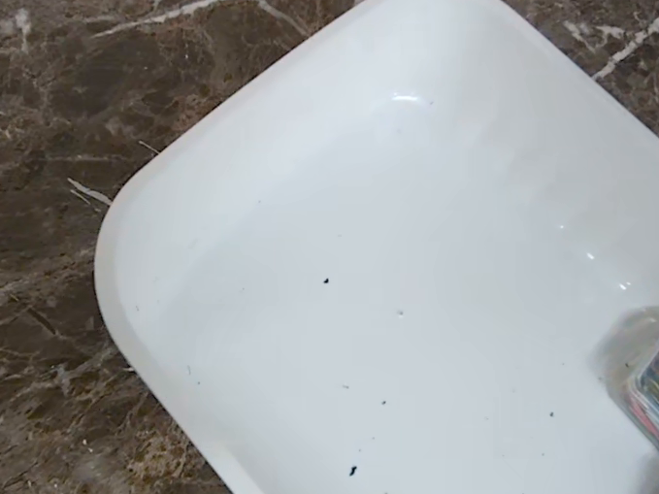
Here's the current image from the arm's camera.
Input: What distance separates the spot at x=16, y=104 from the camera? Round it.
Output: 33 cm
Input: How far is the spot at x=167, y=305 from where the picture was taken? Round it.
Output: 30 cm
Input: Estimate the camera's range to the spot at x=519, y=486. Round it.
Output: 31 cm
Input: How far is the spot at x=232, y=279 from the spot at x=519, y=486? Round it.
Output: 16 cm
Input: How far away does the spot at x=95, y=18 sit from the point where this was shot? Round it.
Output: 36 cm
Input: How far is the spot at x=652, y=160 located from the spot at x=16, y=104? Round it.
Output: 32 cm
